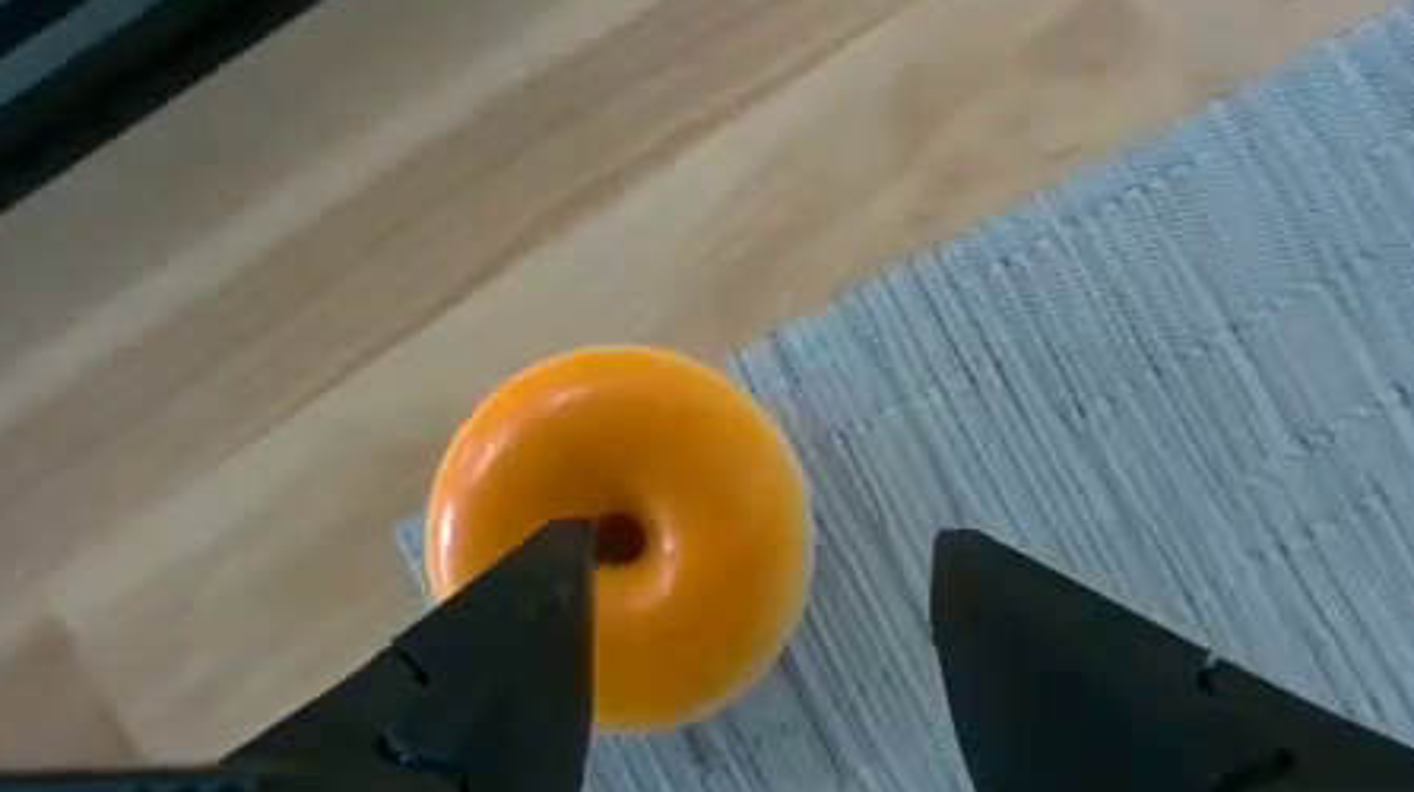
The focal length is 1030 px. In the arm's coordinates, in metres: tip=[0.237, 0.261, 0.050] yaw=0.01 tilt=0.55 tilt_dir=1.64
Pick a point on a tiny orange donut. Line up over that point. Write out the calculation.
Tiny orange donut: pixel (648, 524)
Spot straight below the gripper: (769, 573)
Error right in the picture ≈ -0.015 m
Error up in the picture ≈ 0.006 m
Picture right, in the arm's axes = (cos(yaw), sin(yaw)) = (cos(0.01), sin(0.01)) = (1.000, 0.010)
Picture up, in the arm's axes = (-sin(yaw), cos(yaw)) = (-0.010, 1.000)
Move = error right · picture right + error up · picture up = -0.015 · (1.000, 0.010) + 0.006 · (-0.010, 1.000) = (-0.015, 0.006) m
New position = tip + move = (0.237, 0.261) + (-0.015, 0.006) = (0.222, 0.267) m
Length of the move = √((-0.015)² + 0.006²) = 0.016 m
Lined up already (within 0.02 m)? 0.016 < 0.02, so yes
